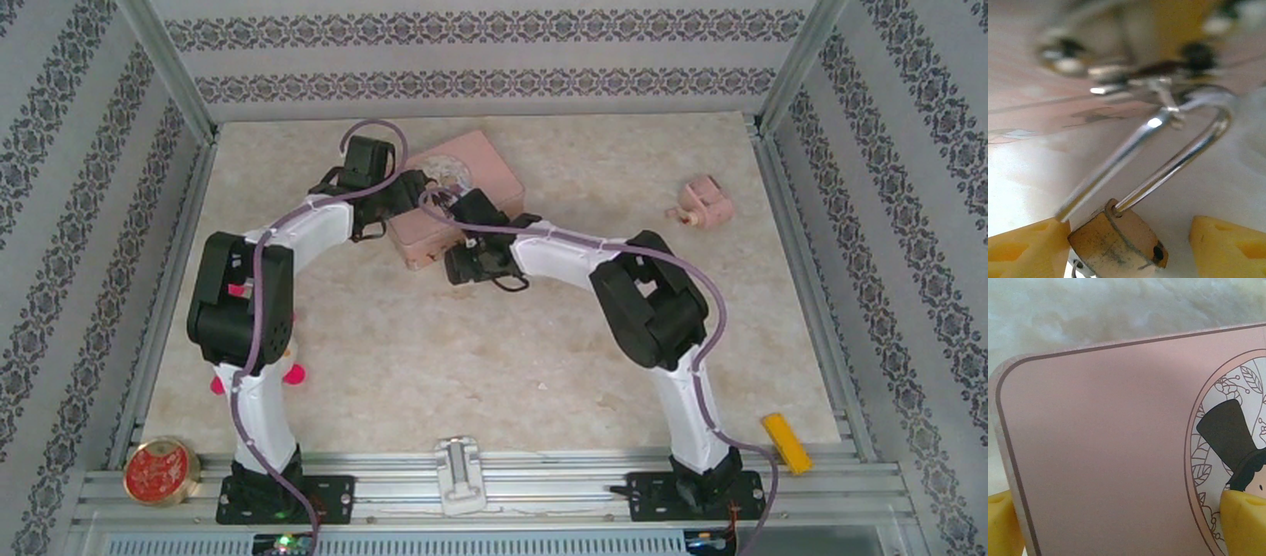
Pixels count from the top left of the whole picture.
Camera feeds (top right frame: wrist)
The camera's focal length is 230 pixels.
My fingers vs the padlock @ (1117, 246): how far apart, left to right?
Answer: left 0.006 metres
